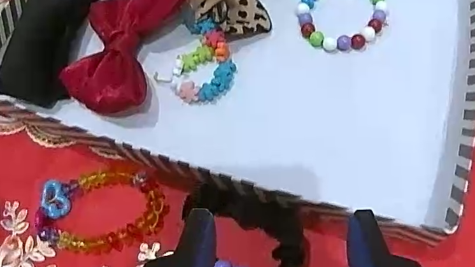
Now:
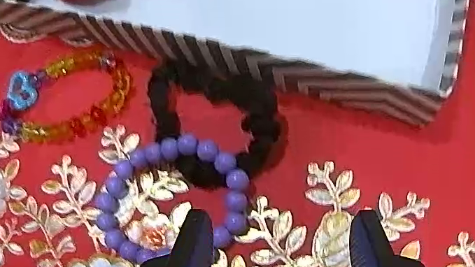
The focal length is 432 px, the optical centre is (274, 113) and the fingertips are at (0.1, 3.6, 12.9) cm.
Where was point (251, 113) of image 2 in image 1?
[280, 244]
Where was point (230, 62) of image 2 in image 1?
[260, 195]
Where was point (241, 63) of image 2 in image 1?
[271, 198]
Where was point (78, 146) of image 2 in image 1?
[114, 258]
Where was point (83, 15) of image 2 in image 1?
[120, 143]
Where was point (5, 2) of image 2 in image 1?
[35, 113]
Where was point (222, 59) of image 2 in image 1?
[253, 192]
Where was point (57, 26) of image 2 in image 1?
[88, 139]
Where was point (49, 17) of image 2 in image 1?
[83, 136]
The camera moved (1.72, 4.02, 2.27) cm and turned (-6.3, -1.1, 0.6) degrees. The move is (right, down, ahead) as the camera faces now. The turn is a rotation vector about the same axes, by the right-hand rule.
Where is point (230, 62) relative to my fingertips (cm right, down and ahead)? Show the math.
In image 1: (260, 195)
Lens distortion: small
With the camera's turn undone = (260, 195) rotated by (6.3, 1.1, -0.6) degrees = (269, 147)
Shift in y = 147 − 62 = 85 px
Pixels from centre = 147 − 113 = 34 px
Depth = (focal length × move down − pixels from centre × move ahead) / shift = (432 × 4.02 − 34 × 2.27) / 85 = (1736.64 − 77.18) / 85 = 1659.46 / 85 = 19.5 cm
Right of the camera = (x − centre x) × depth / focal length = (230 − 274) × 19.5 / 432 = -2.0 cm
Down from the camera = (y − centre y) × depth / focal length = (62 − 113) × 19.5 / 432 = -2.3 cm
From the fingertips = (right, down, depth) − fingertips = (-2.0, -2.3, 19.5) − (0.1, 3.6, 12.9) = (-2.1, -5.9, 6.6) cm
Between the fingers? no
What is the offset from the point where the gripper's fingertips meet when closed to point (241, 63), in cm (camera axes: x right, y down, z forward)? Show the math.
In image 1: (271, 198)
Lens distortion: small
With the camera's turn undone = (271, 198) rotated by (6.3, 1.1, -0.6) degrees = (280, 150)
Shift in y = 150 − 63 = 87 px
Pixels from centre = 150 − 113 = 37 px
Depth = (focal length × move down − pixels from centre × move ahead) / shift = (432 × 4.02 − 37 × 2.27) / 87 = (1736.64 − 83.99) / 87 = 1652.65 / 87 = 19.0 cm
Right of the camera = (x − centre x) × depth / focal length = (241 − 274) × 19.0 / 432 = -1.5 cm
Down from the camera = (y − centre y) × depth / focal length = (63 − 113) × 19.0 / 432 = -2.2 cm
From the fingertips = (right, down, depth) − fingertips = (-1.5, -2.2, 19.0) − (0.1, 3.6, 12.9) = (-1.6, -5.8, 6.1) cm
Between the fingers? no
